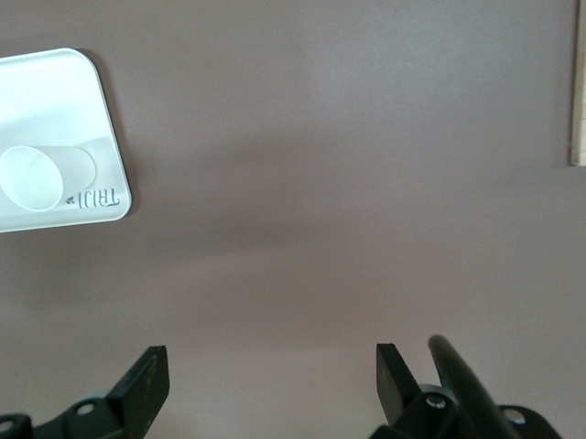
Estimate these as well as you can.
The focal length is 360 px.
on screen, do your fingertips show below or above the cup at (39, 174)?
below
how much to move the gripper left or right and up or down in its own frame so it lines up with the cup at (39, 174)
left by 30.1 centimetres; up by 8.6 centimetres
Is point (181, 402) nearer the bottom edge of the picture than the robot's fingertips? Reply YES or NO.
YES
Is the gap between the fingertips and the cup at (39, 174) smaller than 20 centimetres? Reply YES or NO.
NO
